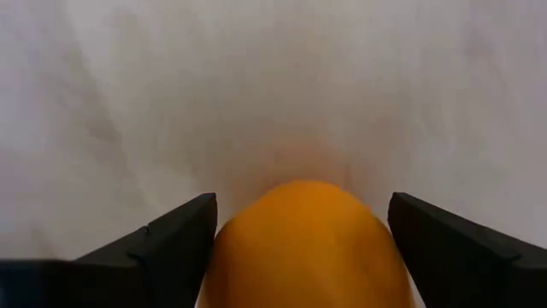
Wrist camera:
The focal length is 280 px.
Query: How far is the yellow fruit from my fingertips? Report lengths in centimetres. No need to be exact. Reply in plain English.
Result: 3 cm from the fingertips.
